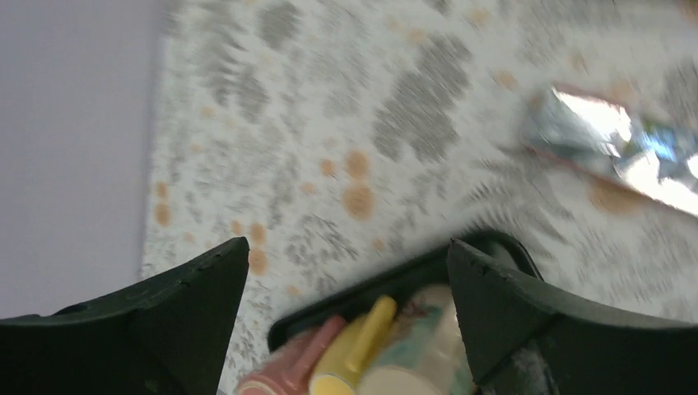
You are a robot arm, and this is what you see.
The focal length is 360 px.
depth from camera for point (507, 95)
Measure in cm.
32 centimeters

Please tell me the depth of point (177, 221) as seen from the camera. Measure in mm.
560 millimeters

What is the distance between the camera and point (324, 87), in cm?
41 centimeters

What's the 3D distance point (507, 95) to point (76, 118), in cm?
52 centimeters

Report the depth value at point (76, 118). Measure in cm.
46 centimeters

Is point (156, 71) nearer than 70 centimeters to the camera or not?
Yes

